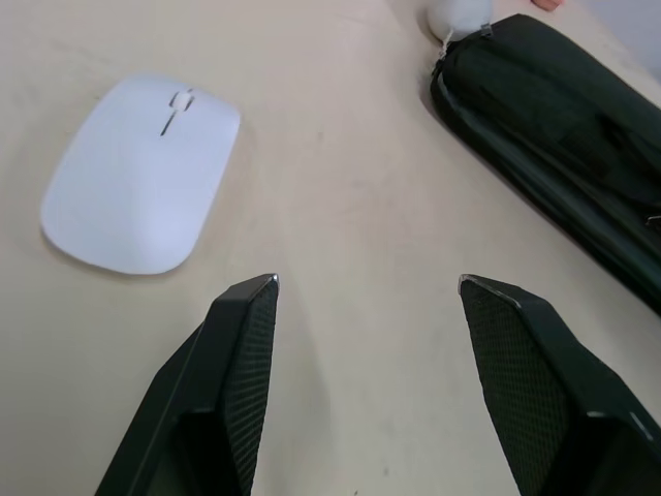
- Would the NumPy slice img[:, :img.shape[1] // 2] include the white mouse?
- Yes.
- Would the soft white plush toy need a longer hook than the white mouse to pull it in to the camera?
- Yes.
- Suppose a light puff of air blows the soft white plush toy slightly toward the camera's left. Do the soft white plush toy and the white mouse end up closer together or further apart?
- Closer together.
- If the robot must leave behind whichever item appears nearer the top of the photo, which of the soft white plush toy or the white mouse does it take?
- The white mouse.
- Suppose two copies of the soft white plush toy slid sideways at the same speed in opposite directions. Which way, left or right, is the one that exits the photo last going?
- Left.
